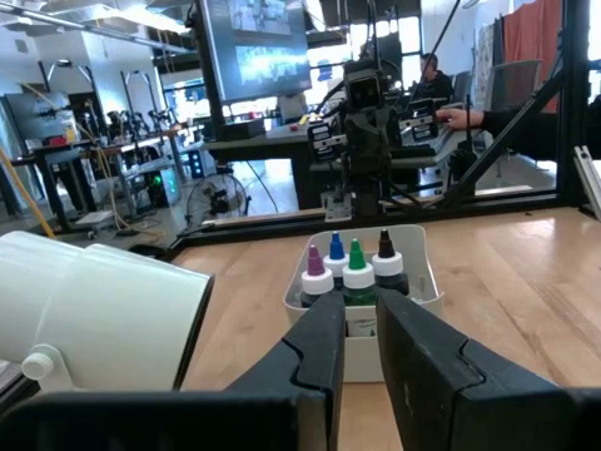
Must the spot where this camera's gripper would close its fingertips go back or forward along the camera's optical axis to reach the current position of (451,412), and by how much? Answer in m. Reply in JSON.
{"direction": "back", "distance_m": 0.048}

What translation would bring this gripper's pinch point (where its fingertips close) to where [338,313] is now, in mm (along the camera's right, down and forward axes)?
(-7, -1, -20)

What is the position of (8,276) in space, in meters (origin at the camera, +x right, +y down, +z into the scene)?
(-0.195, 0.034, 0.277)

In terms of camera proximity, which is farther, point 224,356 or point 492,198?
point 492,198

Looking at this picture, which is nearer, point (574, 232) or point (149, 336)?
point (149, 336)

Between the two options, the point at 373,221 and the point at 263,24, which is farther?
the point at 263,24

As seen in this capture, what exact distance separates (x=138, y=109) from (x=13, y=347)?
16.166 ft

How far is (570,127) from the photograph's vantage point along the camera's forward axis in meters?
0.671

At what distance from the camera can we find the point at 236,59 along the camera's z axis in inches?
51.74

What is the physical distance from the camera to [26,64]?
455.9 centimetres

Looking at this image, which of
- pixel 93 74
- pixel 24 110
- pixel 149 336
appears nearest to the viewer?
pixel 149 336

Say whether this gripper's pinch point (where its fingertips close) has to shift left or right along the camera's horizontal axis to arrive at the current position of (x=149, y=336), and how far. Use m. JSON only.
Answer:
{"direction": "left", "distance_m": 0.117}

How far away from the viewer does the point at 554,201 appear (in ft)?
2.348

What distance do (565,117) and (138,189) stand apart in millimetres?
4508

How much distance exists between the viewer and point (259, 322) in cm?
49.5

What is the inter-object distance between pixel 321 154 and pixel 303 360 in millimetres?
545

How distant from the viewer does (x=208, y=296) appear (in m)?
0.314

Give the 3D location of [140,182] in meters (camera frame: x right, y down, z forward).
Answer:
(-1.770, -0.478, 4.589)

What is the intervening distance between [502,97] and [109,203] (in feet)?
13.302

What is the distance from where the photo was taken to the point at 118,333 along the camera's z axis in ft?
0.901

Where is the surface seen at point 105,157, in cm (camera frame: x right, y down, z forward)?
(-199.0, -69.7, 423.8)

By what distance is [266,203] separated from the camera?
3.428 metres

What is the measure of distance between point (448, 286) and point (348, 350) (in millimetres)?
228

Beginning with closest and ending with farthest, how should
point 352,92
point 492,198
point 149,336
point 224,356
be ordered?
point 149,336 → point 224,356 → point 352,92 → point 492,198

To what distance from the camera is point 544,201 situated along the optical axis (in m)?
0.718

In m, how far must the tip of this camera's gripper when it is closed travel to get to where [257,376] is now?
0.051

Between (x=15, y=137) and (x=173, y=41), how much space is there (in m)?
1.960
